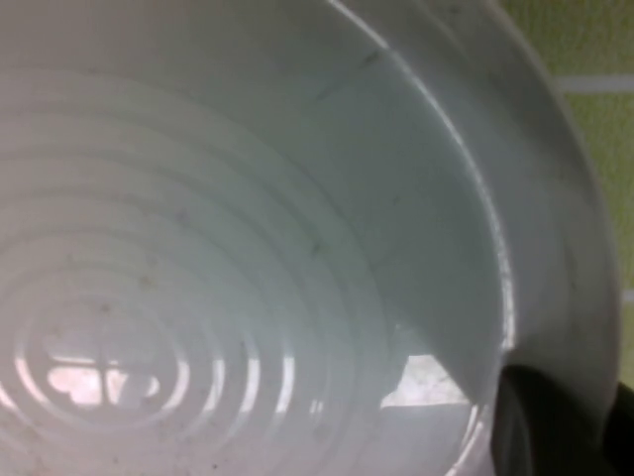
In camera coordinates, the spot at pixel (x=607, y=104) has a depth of 11.4 centimetres.
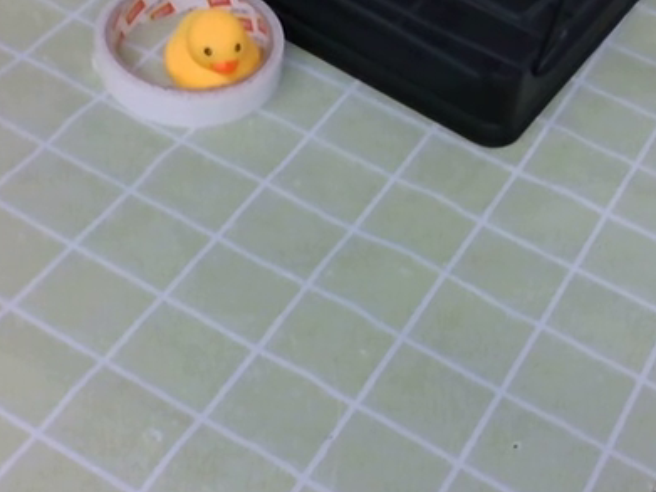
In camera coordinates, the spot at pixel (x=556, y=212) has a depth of 49.6 centimetres.
